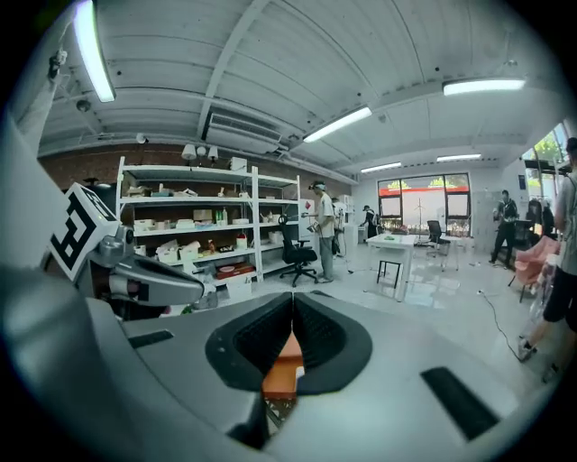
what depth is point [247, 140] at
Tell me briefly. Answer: The distance between the lens and point [247, 140] is 2.23 meters.
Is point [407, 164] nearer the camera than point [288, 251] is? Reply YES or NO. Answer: NO
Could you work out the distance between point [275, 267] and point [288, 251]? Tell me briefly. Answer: Taking depth into account, point [275, 267] and point [288, 251] are 0.55 meters apart.
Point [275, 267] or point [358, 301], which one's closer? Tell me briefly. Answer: Between point [358, 301] and point [275, 267], the one more in the foreground is point [358, 301].
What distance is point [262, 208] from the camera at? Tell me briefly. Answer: Along the camera's viewing axis, point [262, 208] is 2.98 meters out.
